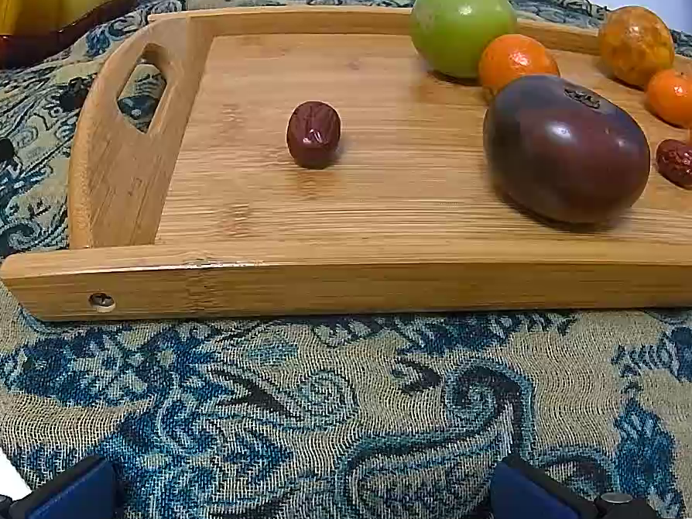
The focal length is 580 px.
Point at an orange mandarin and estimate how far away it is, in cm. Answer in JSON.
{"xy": [517, 62], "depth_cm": 23.9}
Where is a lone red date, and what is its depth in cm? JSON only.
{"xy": [314, 133], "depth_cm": 22.0}
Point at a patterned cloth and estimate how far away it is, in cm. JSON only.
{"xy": [279, 395], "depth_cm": 16.6}
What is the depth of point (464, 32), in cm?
26.1
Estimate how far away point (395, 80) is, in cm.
29.1
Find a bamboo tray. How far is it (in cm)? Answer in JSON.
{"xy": [388, 286], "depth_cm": 17.2}
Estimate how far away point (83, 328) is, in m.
0.184
